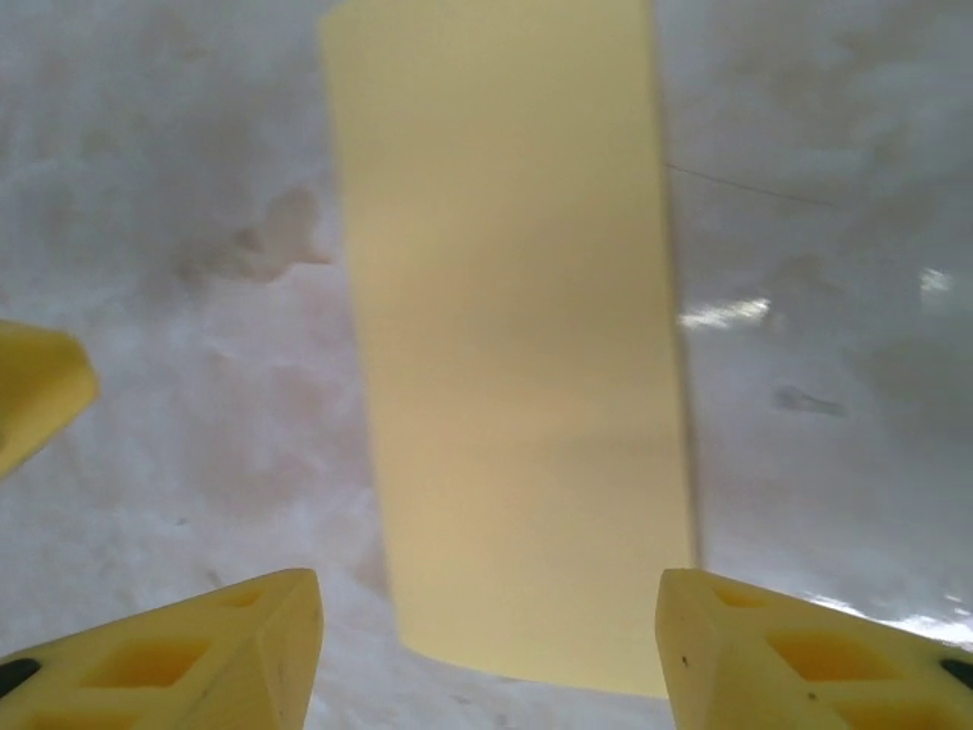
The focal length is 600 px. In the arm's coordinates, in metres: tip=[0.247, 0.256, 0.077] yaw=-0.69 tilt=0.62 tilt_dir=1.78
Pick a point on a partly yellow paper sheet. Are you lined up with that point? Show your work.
Partly yellow paper sheet: pixel (494, 122)
Going straight down, the gripper lands at: (618, 491)
Offset right in the image ≈ -0.033 m
Offset up in the image ≈ 0.096 m
Image right, in the arm's axes = (cos(yaw), sin(yaw)) = (cos(-0.69), sin(-0.69)) = (0.771, -0.637)
Image up, in the arm's axes = (-sin(yaw), cos(yaw)) = (0.637, 0.771)
Move = offset right × image right + offset up × image up = -0.033 × (0.771, -0.637) + 0.096 × (0.637, 0.771) = (0.036, 0.095) m
Target = tip + move = (0.247, 0.256) + (0.036, 0.095) = (0.283, 0.351) m
Length of the move = √(0.036² + 0.095²) = 0.102 m
Lined up (within 0.02 m)? 0.102 ≥ 0.02, so no
